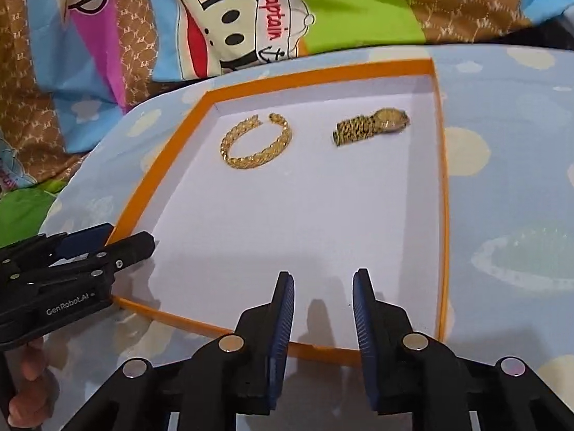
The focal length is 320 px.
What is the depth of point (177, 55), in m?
0.429
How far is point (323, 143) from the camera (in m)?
0.227
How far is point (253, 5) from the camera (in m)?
0.385
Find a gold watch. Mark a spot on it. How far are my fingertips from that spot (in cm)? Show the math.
Where the fingertips would meet: pixel (328, 292), depth ≈ 12.9 cm
Gold watch: pixel (370, 127), depth ≈ 21.6 cm
Ahead = object depth − fingertip depth = 21.6 − 12.9 = 8.7 cm
Right of the fingertips ≈ 2.9 cm
Down from the fingertips ≈ -8.9 cm
Total distance = √(ahead² + right² + down²) = √(8.7² + 2.9² + (-8.9)²) = 12.8 cm
